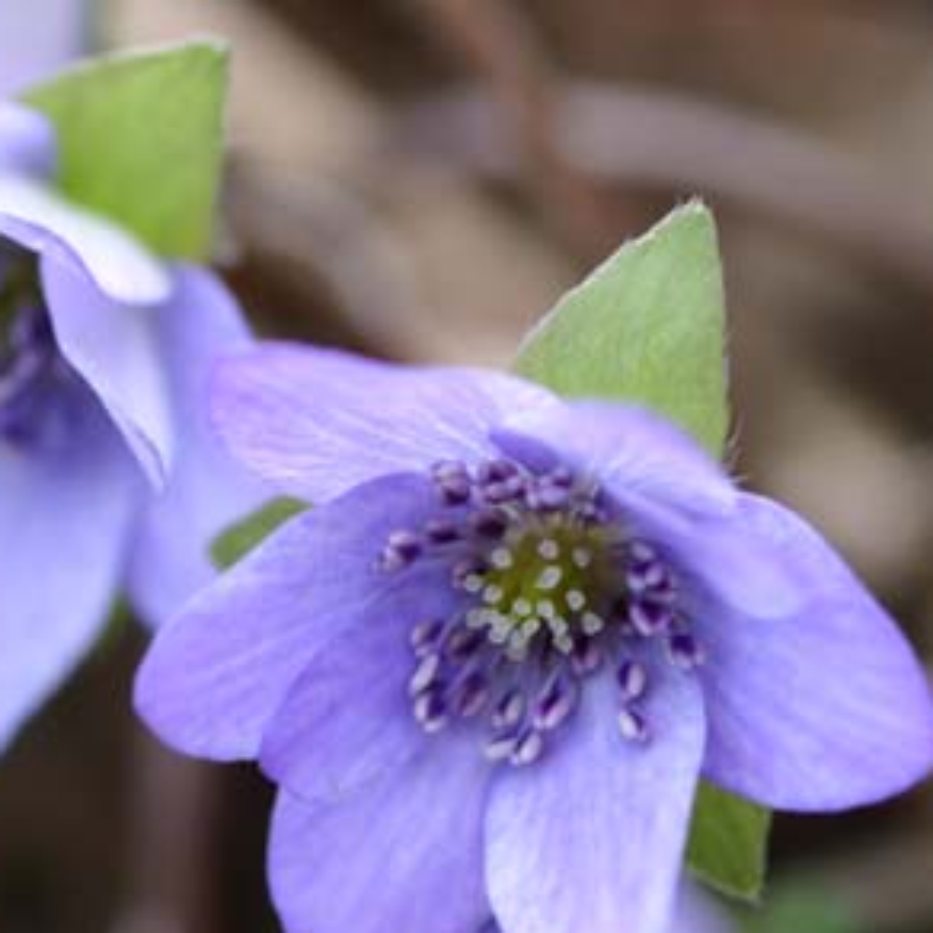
| lens-to-flower center located at (535, 608) distance | 122 millimeters. |
| viewer distance to the purple flower located at (516, 666) | 123 millimeters. |
| farther from viewpoint the surface at (918, 599) vs the surface at (736, 701) | The surface at (918, 599). |
| the surface at (803, 778) depth | 109 millimeters. |
| viewer distance to the surface at (656, 611) | 118 millimeters. |
